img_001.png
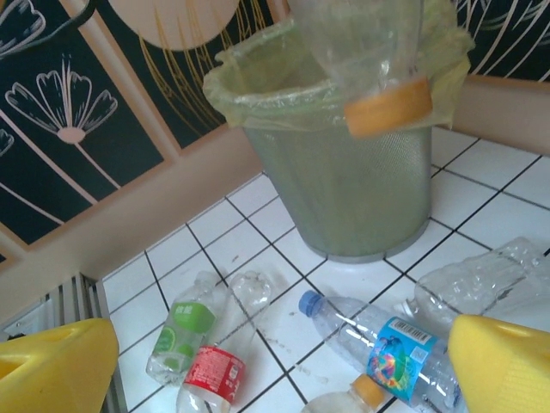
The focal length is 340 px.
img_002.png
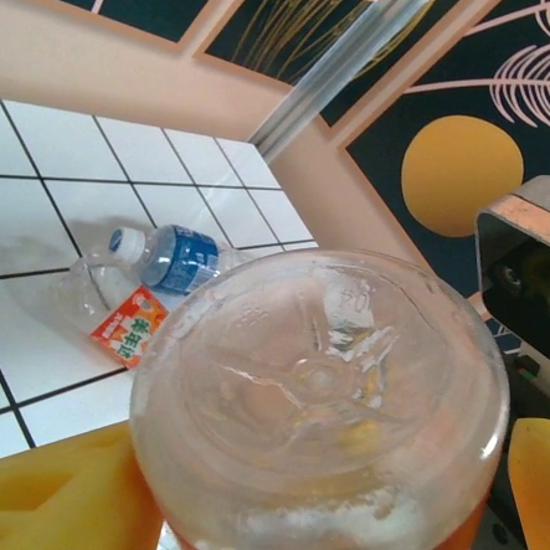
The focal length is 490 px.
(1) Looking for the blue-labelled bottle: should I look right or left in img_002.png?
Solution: Left
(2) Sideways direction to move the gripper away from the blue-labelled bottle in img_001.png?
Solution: Left
